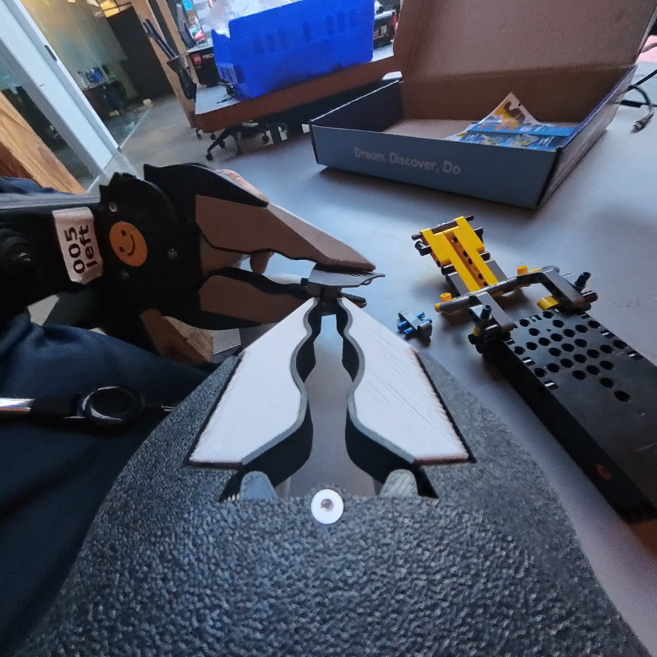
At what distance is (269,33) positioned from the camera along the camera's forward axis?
0.474 metres

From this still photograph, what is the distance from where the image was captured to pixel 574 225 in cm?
25.5

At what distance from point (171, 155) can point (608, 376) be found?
179.00 inches

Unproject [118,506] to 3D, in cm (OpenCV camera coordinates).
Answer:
(-4.1, 3.5, 5.5)

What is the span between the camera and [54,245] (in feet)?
0.445

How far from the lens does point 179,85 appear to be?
3.944m

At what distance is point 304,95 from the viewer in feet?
1.816

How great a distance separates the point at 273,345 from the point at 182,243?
0.333 ft

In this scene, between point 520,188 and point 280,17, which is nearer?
point 520,188

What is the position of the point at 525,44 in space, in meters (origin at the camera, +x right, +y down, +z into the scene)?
(0.265, -0.383, 0.375)

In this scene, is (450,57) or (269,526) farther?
(450,57)

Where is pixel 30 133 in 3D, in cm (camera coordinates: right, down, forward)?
(-66.1, -43.2, 61.9)

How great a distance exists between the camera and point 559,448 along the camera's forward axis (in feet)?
0.495

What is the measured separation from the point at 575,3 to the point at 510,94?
0.094 m

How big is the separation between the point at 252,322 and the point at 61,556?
0.449ft

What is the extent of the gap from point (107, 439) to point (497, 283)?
27.7 centimetres

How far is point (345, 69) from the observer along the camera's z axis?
55.0cm

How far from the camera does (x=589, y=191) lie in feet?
0.925

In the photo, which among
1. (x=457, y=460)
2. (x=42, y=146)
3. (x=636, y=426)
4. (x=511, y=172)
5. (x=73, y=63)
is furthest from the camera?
(x=73, y=63)

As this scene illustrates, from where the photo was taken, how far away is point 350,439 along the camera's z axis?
74 mm

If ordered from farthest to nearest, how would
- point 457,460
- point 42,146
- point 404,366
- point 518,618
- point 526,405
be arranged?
point 42,146 > point 526,405 > point 404,366 > point 457,460 > point 518,618

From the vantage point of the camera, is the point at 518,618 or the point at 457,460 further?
the point at 457,460

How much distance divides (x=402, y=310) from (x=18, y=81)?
4.901m
